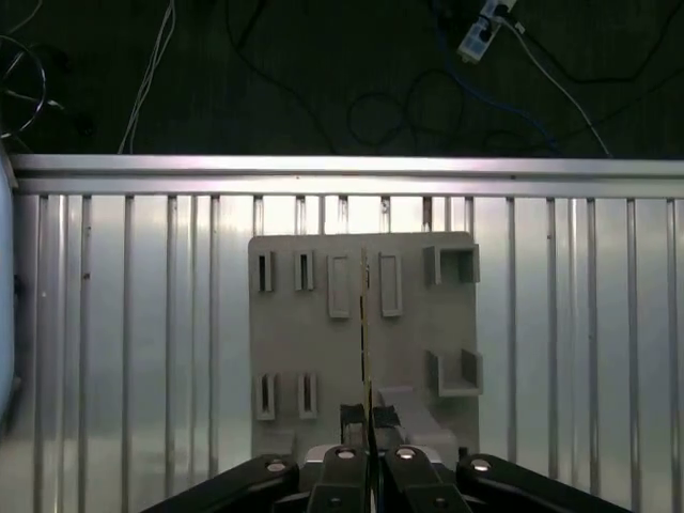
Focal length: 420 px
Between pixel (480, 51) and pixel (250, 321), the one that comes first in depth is pixel (250, 321).
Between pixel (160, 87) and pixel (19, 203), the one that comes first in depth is pixel (19, 203).
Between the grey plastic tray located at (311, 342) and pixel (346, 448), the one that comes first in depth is pixel (346, 448).
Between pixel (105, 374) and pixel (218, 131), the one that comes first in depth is pixel (105, 374).
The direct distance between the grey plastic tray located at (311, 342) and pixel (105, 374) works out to 192 mm.
